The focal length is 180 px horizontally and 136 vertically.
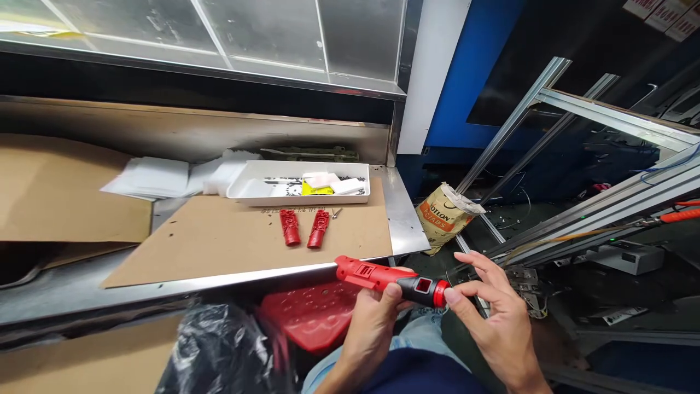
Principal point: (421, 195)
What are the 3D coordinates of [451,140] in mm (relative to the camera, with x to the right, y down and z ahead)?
(147, -351, 863)

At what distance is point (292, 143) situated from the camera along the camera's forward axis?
0.652m

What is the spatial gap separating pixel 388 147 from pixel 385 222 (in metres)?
0.432

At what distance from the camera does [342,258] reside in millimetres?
255

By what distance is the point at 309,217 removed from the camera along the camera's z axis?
550 mm

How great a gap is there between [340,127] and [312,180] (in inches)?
10.83

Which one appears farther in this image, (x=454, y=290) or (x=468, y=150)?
(x=468, y=150)

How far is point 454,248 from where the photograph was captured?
1347mm

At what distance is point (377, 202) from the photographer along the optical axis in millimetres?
655

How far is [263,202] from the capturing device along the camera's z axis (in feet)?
1.863

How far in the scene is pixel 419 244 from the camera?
557mm

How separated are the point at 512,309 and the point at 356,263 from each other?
7.46 inches

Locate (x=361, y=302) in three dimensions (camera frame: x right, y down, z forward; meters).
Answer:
(-0.070, 0.165, 0.209)

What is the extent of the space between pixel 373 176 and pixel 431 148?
39.3 cm

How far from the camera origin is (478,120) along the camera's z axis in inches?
33.60

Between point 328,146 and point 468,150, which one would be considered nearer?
point 328,146

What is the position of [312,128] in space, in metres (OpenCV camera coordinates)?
(-0.385, -0.315, 0.632)

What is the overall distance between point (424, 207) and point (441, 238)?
0.292 meters

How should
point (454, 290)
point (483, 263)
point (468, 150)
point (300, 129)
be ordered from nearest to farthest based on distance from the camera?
1. point (454, 290)
2. point (483, 263)
3. point (300, 129)
4. point (468, 150)

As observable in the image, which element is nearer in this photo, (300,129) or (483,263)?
(483,263)

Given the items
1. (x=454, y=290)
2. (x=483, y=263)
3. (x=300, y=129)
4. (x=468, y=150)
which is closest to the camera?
(x=454, y=290)

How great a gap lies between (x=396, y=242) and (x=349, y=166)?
426mm

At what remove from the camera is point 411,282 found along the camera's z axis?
0.196 m
